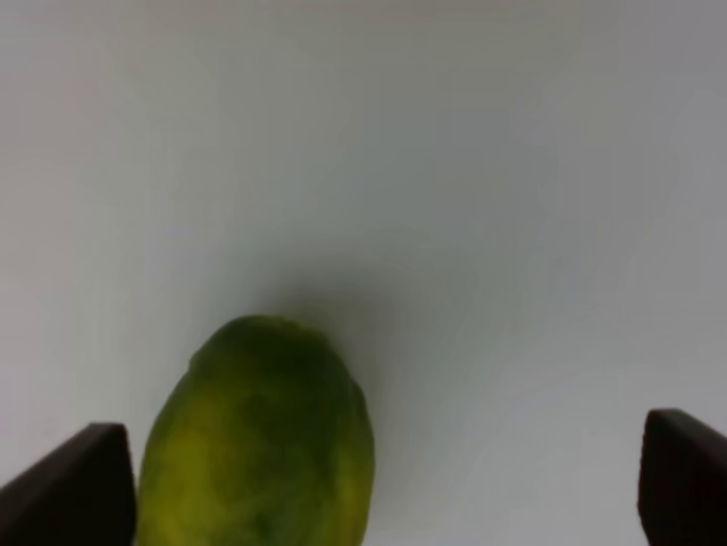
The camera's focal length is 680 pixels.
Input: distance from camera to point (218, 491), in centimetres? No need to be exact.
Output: Somewhere near 16cm.
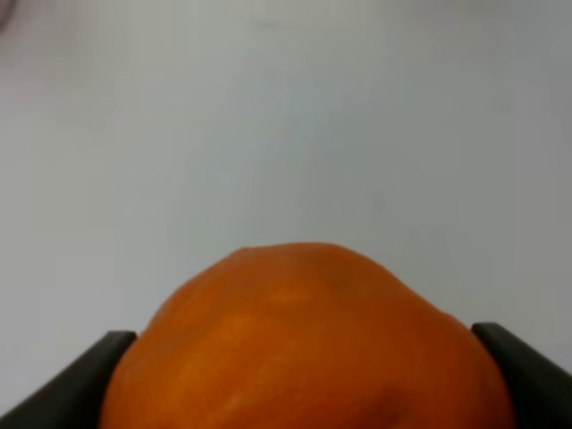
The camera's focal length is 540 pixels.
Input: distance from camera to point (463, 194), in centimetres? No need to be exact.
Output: Somewhere near 24cm.
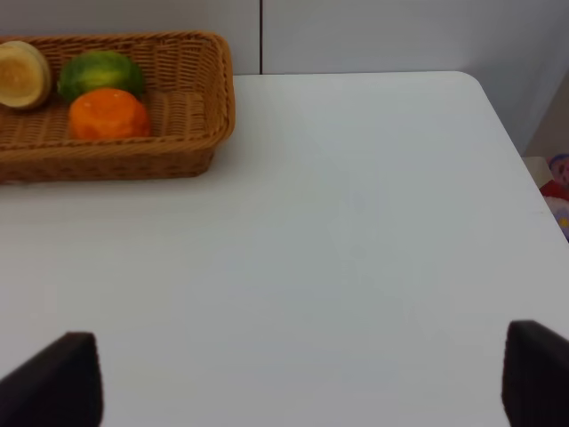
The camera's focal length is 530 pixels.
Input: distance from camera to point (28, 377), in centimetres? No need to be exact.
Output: Somewhere near 10cm.
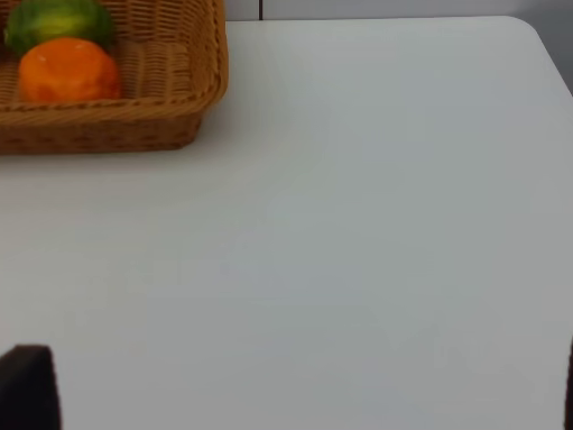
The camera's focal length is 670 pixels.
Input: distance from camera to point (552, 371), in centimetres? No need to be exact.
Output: Somewhere near 42cm.
